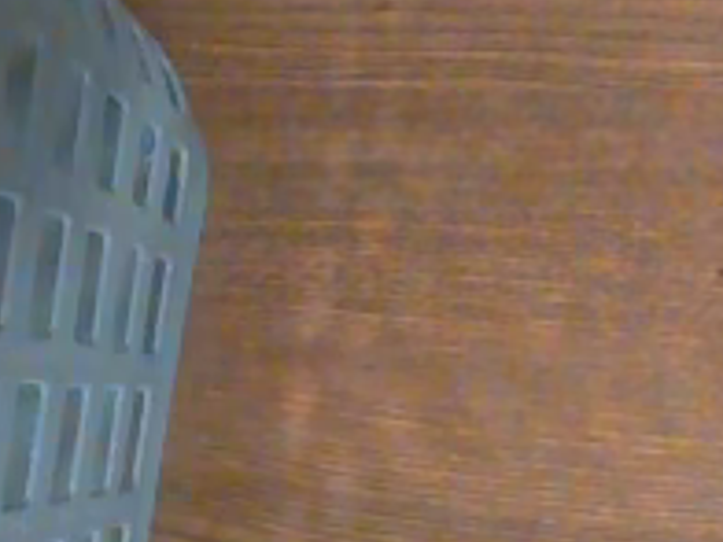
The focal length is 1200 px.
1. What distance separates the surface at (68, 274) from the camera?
I'd say 11.2 in.
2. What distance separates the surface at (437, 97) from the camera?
I'd say 14.7 in.
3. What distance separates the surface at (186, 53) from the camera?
I'd say 15.7 in.
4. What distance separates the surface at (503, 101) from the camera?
I'd say 14.5 in.
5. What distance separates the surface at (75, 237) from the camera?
I'd say 11.4 in.
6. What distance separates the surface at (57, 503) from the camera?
I'd say 11.5 in.
